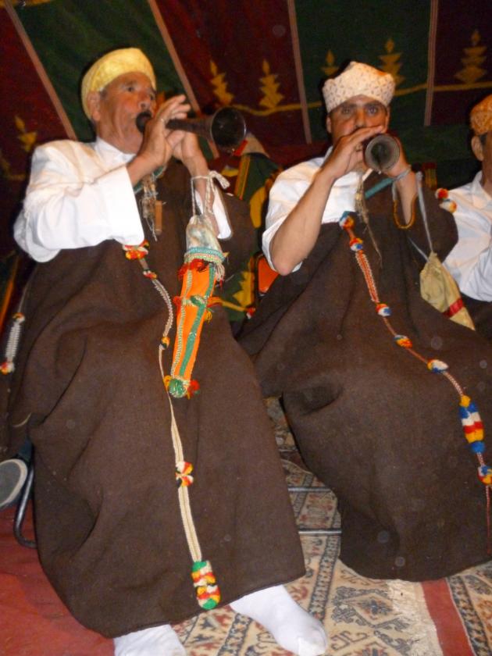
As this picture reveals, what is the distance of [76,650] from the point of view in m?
1.23

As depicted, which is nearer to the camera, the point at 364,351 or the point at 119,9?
the point at 364,351

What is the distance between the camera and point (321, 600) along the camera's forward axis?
1357mm

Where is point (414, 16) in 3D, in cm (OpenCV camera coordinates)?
(64, -119, 235)

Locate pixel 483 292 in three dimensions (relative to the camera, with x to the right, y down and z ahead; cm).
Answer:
(72, -11, 185)

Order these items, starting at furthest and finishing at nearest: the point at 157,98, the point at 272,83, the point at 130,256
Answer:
the point at 272,83 → the point at 157,98 → the point at 130,256

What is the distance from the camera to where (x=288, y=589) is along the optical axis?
1429 millimetres

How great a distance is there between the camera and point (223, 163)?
2.51 m

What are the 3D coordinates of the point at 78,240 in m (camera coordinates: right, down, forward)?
(-0.39, -0.20, 1.42)

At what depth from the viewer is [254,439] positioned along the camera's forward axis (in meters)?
1.30

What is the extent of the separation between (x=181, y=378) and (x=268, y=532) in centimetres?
37

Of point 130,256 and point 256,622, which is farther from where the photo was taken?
point 130,256

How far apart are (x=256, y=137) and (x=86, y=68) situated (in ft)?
2.44

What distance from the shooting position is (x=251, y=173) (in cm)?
248

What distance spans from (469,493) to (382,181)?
861 millimetres

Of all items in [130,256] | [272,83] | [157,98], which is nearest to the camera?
[130,256]

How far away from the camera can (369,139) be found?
1603 mm

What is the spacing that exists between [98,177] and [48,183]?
124 millimetres

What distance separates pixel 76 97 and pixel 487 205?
159cm

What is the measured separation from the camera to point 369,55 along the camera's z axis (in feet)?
8.05

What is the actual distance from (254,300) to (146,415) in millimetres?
1029

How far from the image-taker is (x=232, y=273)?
1.79 meters
